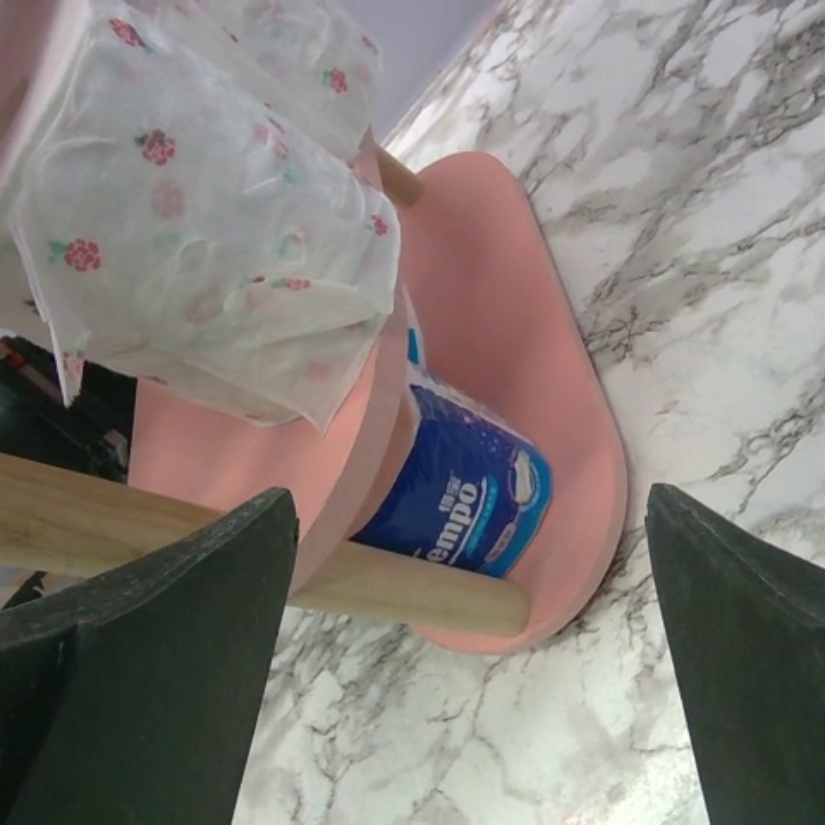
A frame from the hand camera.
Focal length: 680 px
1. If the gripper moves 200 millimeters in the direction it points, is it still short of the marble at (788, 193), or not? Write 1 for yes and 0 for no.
1
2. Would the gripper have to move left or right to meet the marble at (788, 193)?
right
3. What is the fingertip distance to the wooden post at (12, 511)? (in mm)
132 millimeters
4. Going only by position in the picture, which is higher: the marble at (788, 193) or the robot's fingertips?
the marble at (788, 193)
